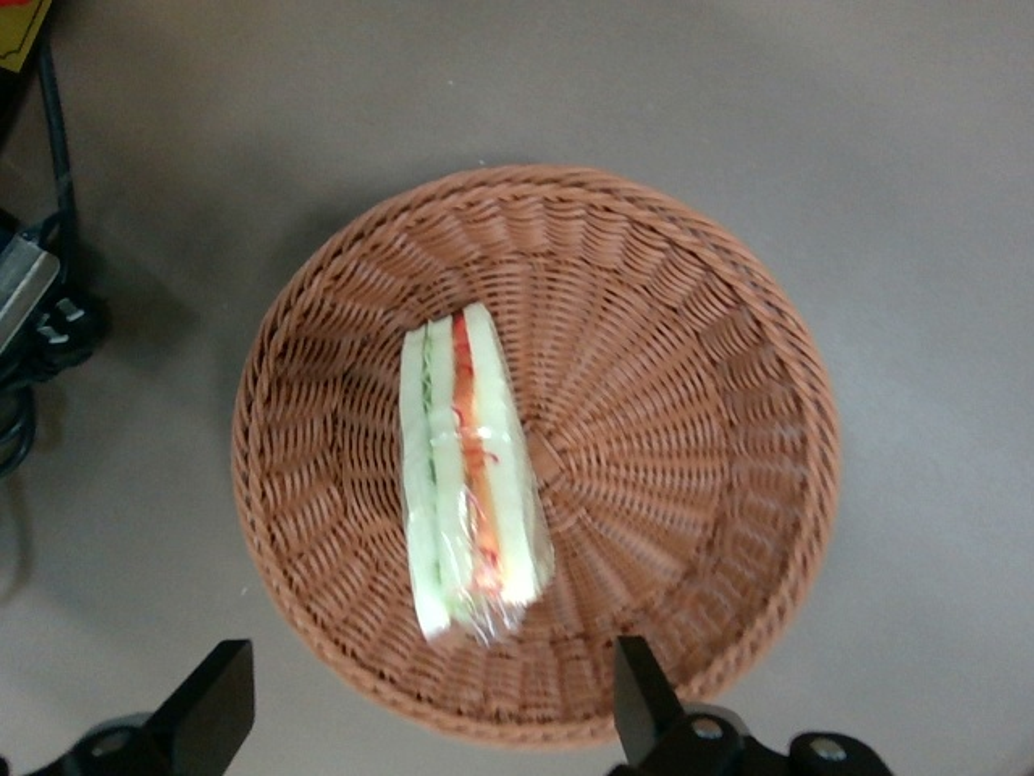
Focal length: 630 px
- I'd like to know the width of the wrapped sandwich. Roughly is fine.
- 54 millimeters.
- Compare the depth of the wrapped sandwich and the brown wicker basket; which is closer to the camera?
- The wrapped sandwich.
